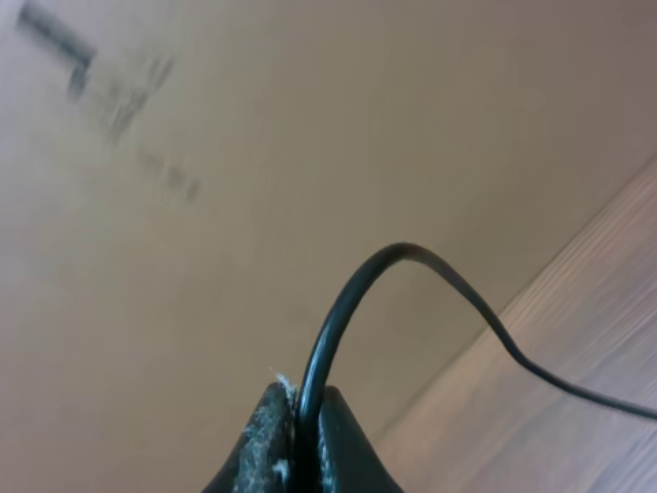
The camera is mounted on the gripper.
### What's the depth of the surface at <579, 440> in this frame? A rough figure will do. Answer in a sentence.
I'd estimate 56 cm.

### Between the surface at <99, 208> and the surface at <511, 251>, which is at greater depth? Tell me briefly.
Looks like the surface at <511, 251>.

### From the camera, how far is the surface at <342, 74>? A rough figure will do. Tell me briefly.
About 50 cm from the camera.

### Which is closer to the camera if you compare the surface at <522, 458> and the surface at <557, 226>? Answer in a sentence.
The surface at <522, 458> is closer to the camera.

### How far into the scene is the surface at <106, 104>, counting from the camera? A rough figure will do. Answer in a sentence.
The camera is 44 cm from the surface at <106, 104>.

